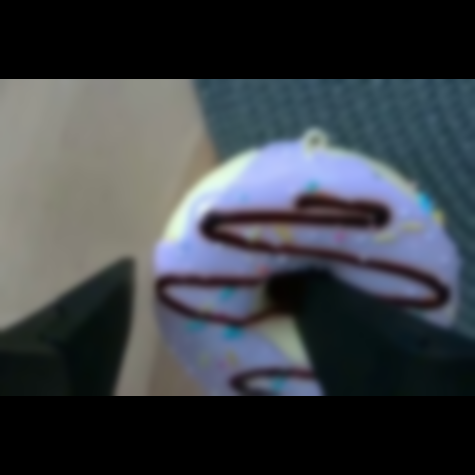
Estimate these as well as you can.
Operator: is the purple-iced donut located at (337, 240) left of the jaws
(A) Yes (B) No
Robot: (B)
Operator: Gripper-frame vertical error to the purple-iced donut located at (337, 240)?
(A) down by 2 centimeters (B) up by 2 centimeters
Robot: (B)
